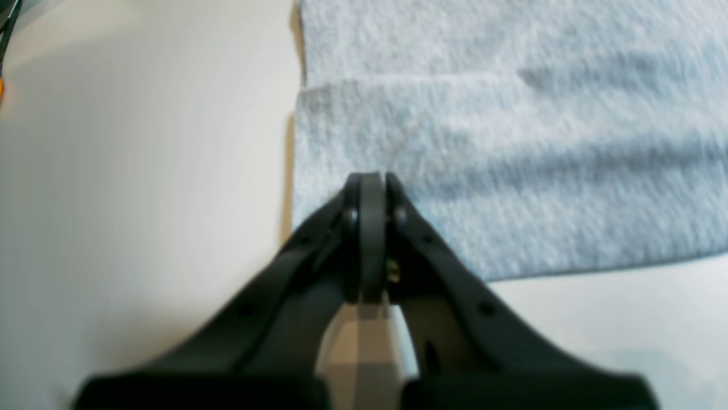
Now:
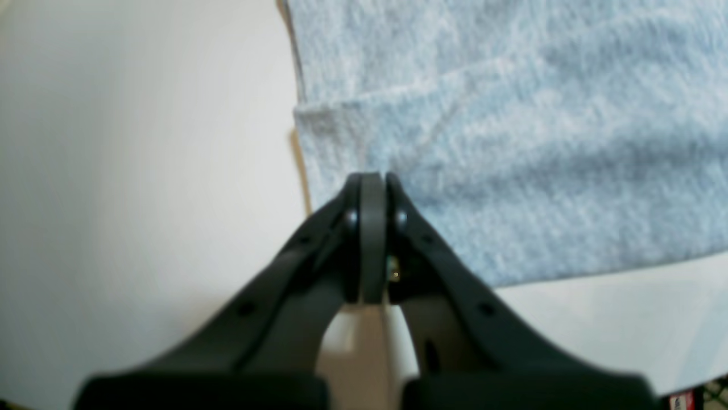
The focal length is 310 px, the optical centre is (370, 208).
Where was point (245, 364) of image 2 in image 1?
on the gripper
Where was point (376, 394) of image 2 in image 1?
out of view
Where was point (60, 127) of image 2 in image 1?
[73, 257]
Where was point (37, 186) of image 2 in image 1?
[24, 324]
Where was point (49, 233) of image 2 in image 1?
[26, 391]
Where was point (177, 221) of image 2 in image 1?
out of view
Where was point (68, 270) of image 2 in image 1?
out of view
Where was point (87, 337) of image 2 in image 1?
out of view
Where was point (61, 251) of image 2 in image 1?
out of view
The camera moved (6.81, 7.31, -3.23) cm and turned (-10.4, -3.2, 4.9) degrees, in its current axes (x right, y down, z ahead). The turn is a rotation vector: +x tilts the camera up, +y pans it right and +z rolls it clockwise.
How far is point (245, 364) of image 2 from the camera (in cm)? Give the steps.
Match in image 1: it moves with the camera, so can't triangulate
Estimated depth ~ 5.3 cm
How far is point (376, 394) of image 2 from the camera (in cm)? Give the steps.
Match in image 1: out of view, so can't triangulate
Estimated depth ~ 13.4 cm
